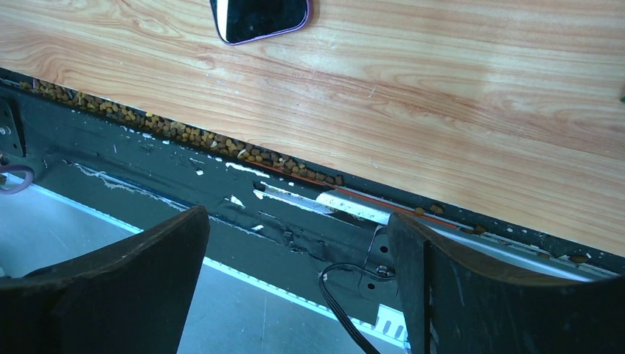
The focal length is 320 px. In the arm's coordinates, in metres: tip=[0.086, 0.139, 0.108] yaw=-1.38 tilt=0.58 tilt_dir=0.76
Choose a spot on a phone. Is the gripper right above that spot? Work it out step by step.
Phone: at (250, 20)
Going straight down, the gripper lands at: (346, 150)
Gap right in the image: about -0.065 m
Gap up in the image: about 0.089 m
Image right, in the arm's axes = (cos(yaw), sin(yaw)) = (cos(-1.38), sin(-1.38)) = (0.190, -0.982)
Image up, in the arm's axes = (-sin(yaw), cos(yaw)) = (0.982, 0.190)
Move = gap right * image right + gap up * image up = -0.065 * (0.190, -0.982) + 0.089 * (0.982, 0.190) = (0.075, 0.081) m
Goal = tip + move = (0.086, 0.139) + (0.075, 0.081) = (0.161, 0.220) m
Length of the move = sqrt(0.075^2 + 0.081^2) = 0.110 m
Lined up (within 0.02 m)? 0.110 >= 0.02, so no
